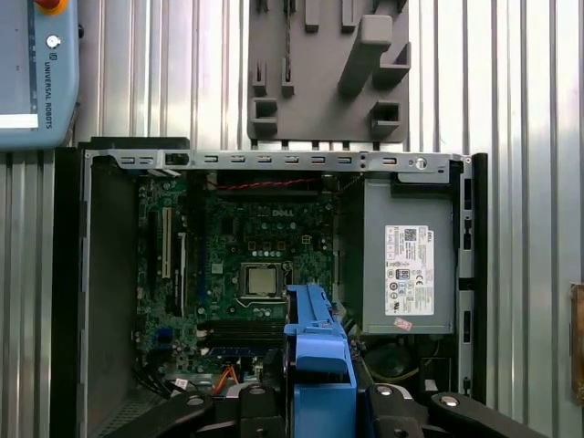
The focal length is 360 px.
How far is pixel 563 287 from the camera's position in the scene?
1.543 feet

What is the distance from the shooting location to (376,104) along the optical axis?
433 mm

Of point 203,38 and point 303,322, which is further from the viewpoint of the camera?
point 203,38

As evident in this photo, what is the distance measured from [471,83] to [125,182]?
1.494 feet

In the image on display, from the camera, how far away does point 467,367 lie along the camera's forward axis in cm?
30.1

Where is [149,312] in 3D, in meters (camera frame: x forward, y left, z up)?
(0.444, 0.177, -0.110)

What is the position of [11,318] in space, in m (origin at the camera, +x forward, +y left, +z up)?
(0.460, 0.362, -0.122)

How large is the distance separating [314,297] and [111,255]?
0.247 m

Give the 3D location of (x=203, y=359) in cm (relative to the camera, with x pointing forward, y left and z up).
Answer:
(44.3, 10.9, -16.8)

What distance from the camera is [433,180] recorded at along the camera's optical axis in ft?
0.988

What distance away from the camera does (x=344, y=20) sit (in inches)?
17.93

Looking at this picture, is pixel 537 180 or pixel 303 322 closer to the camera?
pixel 303 322

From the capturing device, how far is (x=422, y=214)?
1.026ft

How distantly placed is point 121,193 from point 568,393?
0.611 m

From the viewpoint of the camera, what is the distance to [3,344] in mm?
460

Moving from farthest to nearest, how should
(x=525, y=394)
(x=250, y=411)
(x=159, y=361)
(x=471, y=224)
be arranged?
1. (x=525, y=394)
2. (x=159, y=361)
3. (x=471, y=224)
4. (x=250, y=411)

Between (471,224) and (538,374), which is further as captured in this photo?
(538,374)

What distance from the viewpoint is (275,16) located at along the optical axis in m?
0.462

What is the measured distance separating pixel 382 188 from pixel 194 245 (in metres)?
0.212

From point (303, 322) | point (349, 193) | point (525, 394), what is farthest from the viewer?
point (525, 394)

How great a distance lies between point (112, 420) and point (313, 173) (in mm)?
322

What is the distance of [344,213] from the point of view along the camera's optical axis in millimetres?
422

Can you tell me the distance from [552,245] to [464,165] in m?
0.271
